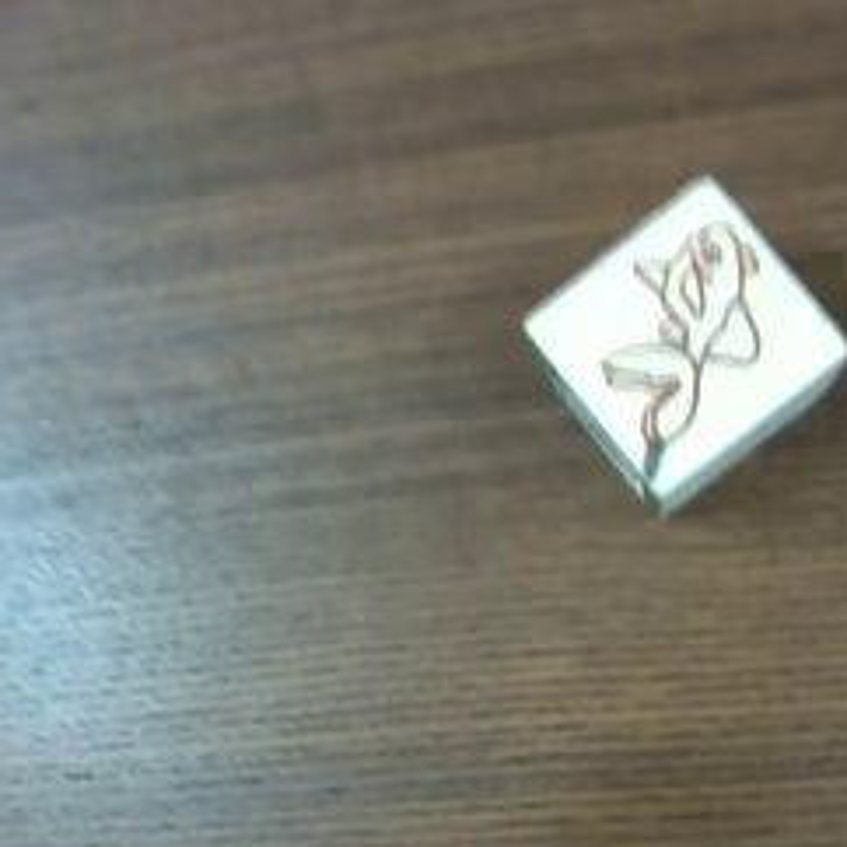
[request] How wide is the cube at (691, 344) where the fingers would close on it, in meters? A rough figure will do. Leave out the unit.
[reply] 0.03
